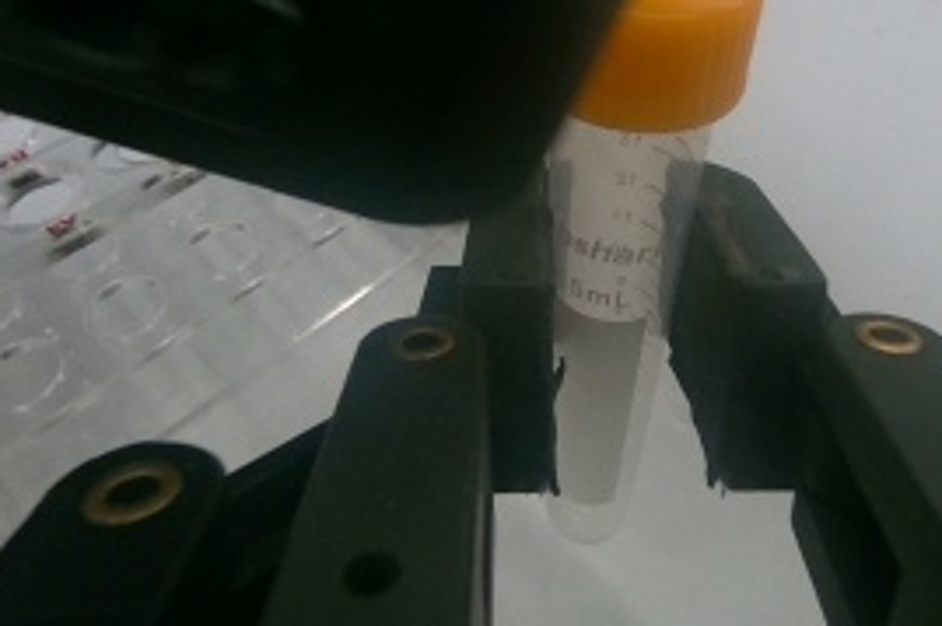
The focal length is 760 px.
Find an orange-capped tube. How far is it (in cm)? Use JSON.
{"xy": [667, 78], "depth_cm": 6.6}
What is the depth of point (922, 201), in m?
0.231
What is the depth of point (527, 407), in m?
0.080
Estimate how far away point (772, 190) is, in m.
0.234
